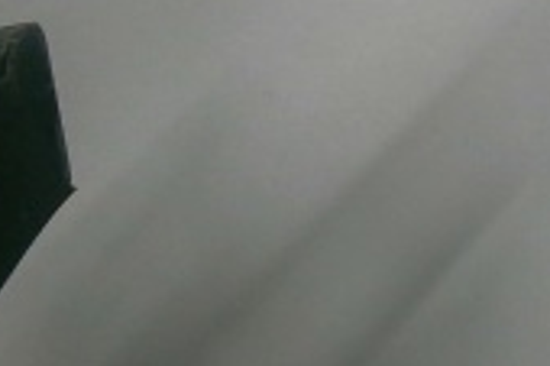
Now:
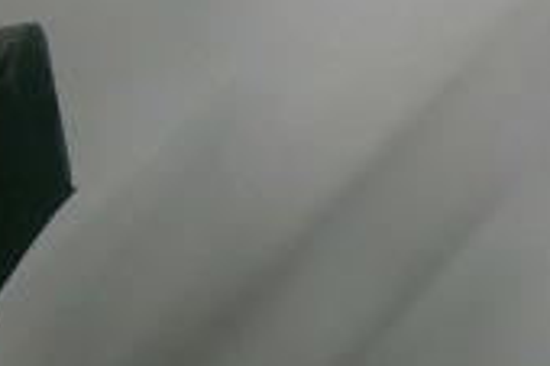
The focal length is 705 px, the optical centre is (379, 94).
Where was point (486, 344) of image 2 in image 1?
[487, 343]
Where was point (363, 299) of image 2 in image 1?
[363, 298]
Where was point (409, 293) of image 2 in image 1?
[409, 291]
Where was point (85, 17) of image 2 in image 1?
[78, 13]
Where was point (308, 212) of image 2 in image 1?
[307, 210]
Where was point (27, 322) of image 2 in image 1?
[21, 324]
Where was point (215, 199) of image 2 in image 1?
[211, 197]
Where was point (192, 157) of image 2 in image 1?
[188, 155]
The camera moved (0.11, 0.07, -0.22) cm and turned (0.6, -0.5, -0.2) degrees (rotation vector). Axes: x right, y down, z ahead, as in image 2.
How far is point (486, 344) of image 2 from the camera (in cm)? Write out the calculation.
Match in image 1: (487, 343)
Lens distortion: small
Corrected for the turn = (487, 343) rotated by (-0.6, 0.5, 0.2) degrees = (493, 352)
Parallax in y = 352 - 344 = 8 px, too small to triangulate
Depth by eye: about 13.3 cm
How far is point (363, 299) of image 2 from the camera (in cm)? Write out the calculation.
Match in image 1: (363, 298)
Lens distortion: small
Corrected for the turn = (363, 298) rotated by (-0.6, 0.5, 0.2) degrees = (368, 306)
Parallax in y = 306 - 299 = 7 px, too small to triangulate
Depth by eye: about 12.9 cm
